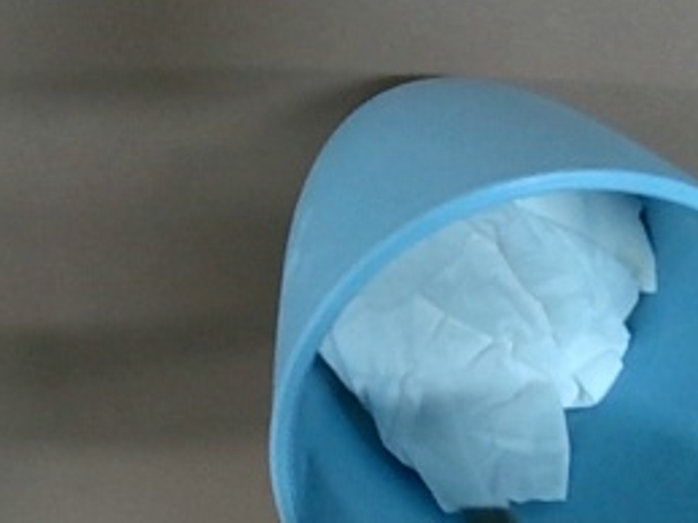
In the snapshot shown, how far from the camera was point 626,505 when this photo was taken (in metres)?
0.189

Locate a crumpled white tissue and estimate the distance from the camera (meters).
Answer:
(491, 338), 0.197 meters

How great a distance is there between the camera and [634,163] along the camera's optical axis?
0.146 m

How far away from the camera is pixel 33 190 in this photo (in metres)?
0.231

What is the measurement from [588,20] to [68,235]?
0.415 ft

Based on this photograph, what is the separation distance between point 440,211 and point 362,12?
0.104 meters

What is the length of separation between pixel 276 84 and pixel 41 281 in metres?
0.072

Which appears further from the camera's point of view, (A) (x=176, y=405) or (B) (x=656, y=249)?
(A) (x=176, y=405)

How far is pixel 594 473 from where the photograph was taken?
0.199m

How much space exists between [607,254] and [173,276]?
0.099 m

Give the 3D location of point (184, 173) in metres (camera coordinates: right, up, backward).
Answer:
(-0.037, 0.020, -0.234)

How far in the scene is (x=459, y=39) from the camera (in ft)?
0.750

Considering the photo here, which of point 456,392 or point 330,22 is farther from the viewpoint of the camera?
point 330,22

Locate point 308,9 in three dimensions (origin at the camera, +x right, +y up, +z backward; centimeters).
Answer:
(-0.9, 5.5, -22.2)

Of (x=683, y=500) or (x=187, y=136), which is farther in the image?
(x=187, y=136)

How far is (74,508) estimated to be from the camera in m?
0.265

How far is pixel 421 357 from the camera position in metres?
0.195

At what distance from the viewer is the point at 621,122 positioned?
0.791ft
